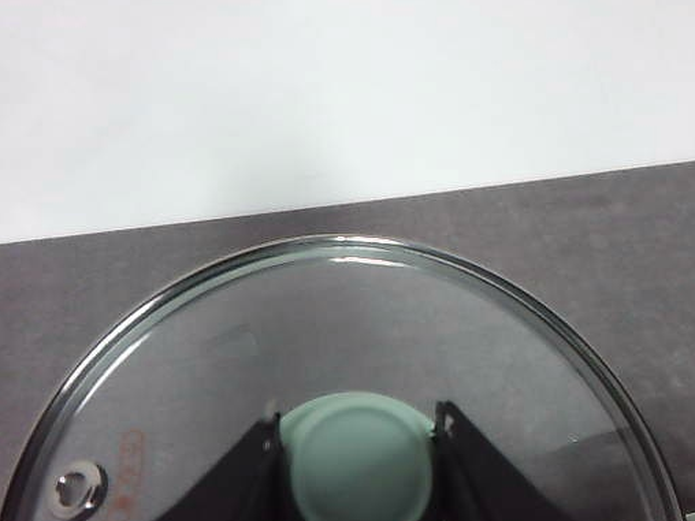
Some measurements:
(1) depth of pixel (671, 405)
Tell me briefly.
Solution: Depth: 46.1 cm.
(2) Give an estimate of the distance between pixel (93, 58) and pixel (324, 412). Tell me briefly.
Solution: approx 36.9 cm
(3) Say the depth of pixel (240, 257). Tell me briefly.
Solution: 17.1 cm from the camera.
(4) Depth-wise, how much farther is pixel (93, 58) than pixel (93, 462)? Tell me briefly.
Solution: About 25.3 cm.
